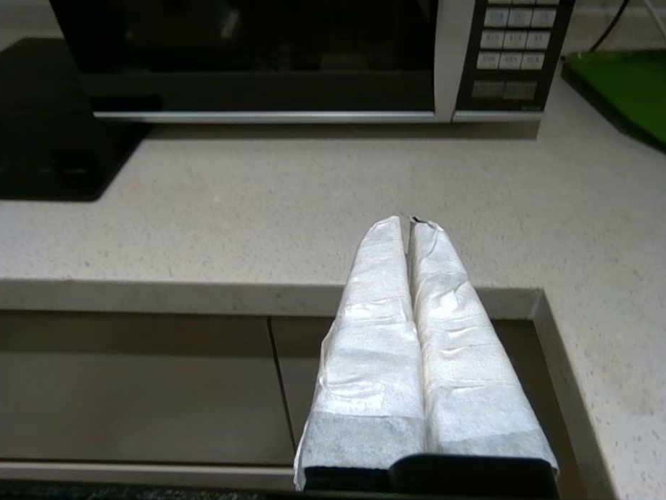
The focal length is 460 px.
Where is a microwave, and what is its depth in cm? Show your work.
Location: (200, 61)
Edges: (75, 61), (557, 61)
Span in pixels = 557 - 75 = 482 px
Physical span ≈ 47.4 cm
Distance = focal length * physical span / span in pixels = 460 * 47.4 / 482 = 45.2 cm
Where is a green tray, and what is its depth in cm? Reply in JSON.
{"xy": [633, 83], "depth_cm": 61.1}
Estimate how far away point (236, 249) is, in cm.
38.3
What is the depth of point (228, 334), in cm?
40.6
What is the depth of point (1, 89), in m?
0.593
